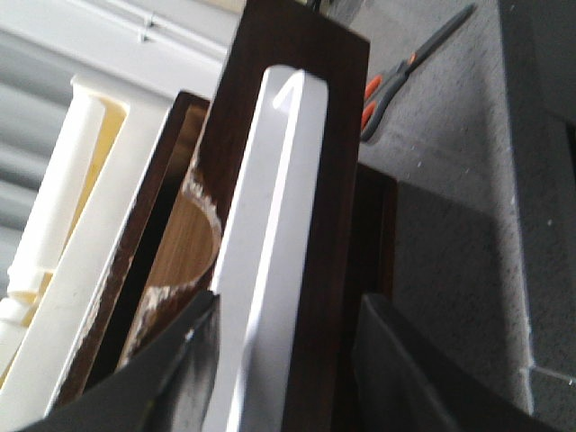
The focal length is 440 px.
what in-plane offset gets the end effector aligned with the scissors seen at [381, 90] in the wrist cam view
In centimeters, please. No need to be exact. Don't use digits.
Eleven centimetres to the right; one centimetre up
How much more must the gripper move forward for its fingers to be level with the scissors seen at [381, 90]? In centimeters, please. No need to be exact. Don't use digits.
Forty-one centimetres
